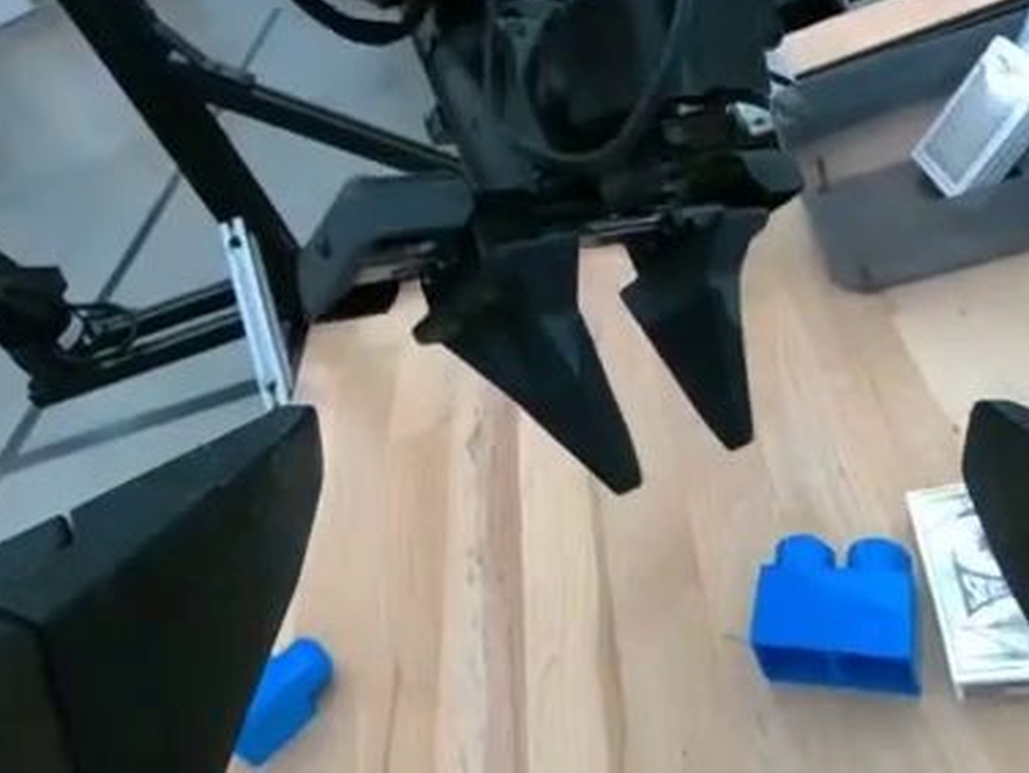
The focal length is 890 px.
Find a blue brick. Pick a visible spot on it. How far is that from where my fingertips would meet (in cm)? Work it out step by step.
Where the fingertips would meet: pixel (641, 438), depth ≈ 10.9 cm
Blue brick: pixel (833, 613), depth ≈ 36.3 cm
Forward = object depth − fingertip depth = 36.3 − 10.9 = 25.4 cm
Right of the fingertips ≈ 10.4 cm
Down from the fingertips ≈ 11.6 cm
Straight-line distance = √(forward² + right² + down²) = √(25.4² + 10.4² + 11.6²) = 29.8 cm
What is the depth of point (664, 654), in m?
0.410
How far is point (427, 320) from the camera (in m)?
0.265
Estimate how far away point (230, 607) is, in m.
0.084
